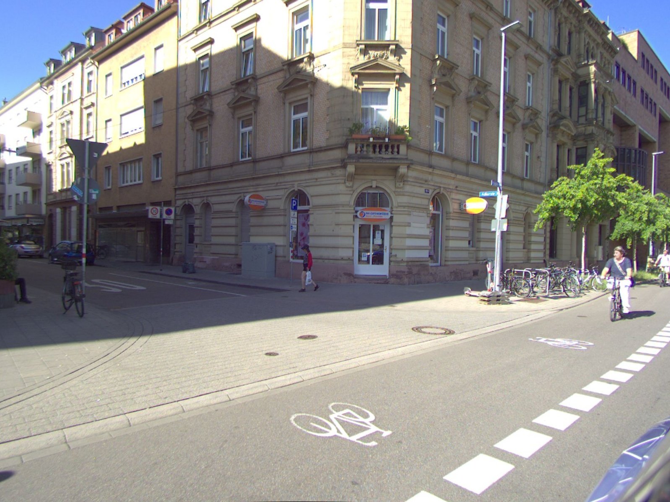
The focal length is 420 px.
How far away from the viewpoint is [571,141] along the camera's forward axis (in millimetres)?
27190

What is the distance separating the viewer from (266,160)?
18844 mm

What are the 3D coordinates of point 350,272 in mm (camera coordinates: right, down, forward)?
(579, 805, 16242)

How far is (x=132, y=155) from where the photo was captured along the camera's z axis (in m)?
26.4

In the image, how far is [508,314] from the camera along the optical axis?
10228 millimetres

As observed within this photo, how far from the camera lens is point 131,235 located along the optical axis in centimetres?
2631

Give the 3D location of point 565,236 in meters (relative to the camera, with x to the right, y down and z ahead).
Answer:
(14.51, -0.92, 27.56)

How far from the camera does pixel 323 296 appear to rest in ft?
41.2

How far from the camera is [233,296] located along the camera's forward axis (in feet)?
39.9

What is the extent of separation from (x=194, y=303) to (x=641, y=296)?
1535 centimetres

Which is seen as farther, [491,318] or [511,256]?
[511,256]

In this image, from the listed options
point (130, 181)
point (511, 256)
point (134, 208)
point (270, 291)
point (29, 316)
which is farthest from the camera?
point (130, 181)

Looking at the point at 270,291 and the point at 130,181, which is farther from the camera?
the point at 130,181

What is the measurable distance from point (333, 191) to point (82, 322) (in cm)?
1059

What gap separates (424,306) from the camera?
11129 mm

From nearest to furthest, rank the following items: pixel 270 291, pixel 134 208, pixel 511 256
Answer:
pixel 270 291 → pixel 511 256 → pixel 134 208

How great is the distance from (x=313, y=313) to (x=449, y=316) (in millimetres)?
3070

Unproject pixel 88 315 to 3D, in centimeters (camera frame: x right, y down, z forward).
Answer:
(-518, 131, 837)

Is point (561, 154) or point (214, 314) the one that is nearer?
point (214, 314)

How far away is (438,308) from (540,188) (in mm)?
17607

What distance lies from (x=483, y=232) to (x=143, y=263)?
19.3m

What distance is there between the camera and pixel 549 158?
25861 millimetres

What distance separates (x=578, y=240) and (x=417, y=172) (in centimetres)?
1742
